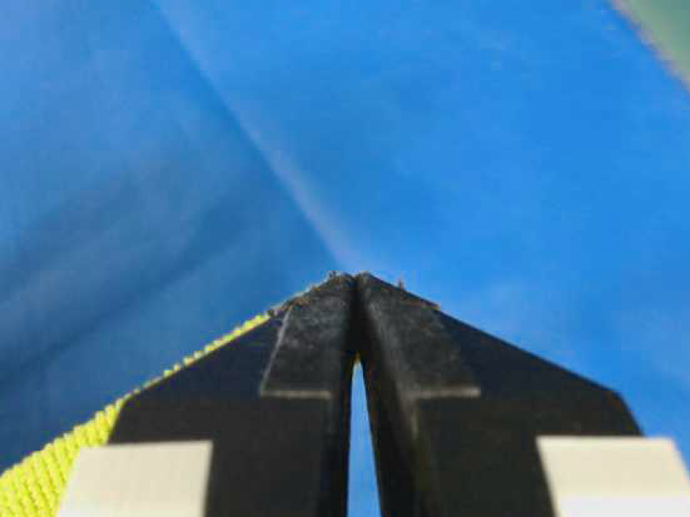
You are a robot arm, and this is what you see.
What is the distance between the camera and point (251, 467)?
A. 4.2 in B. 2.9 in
B

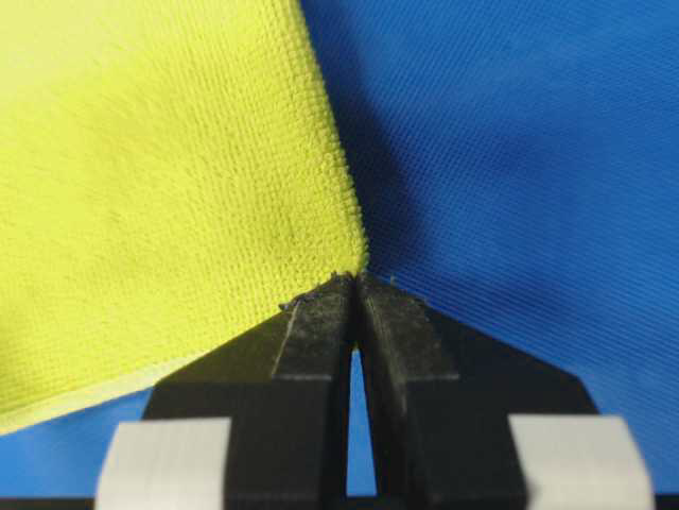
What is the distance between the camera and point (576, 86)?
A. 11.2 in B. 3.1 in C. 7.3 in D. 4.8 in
C

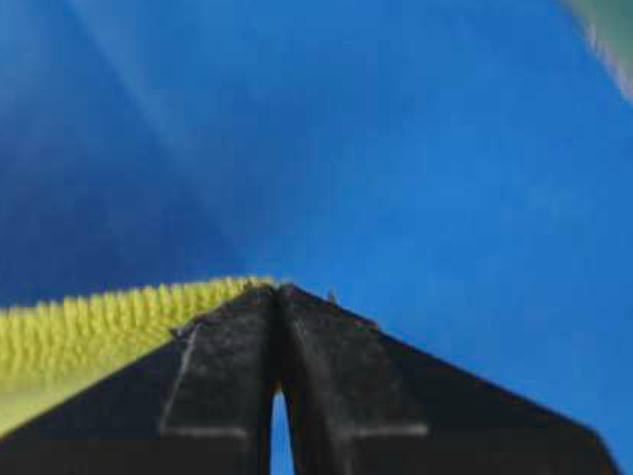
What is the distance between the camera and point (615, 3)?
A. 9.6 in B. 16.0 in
B

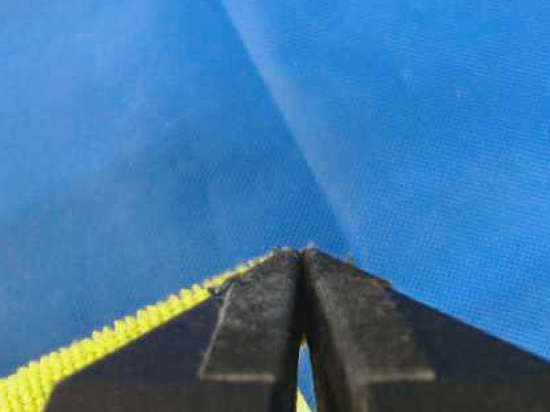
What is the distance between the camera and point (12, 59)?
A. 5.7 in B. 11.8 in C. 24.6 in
B

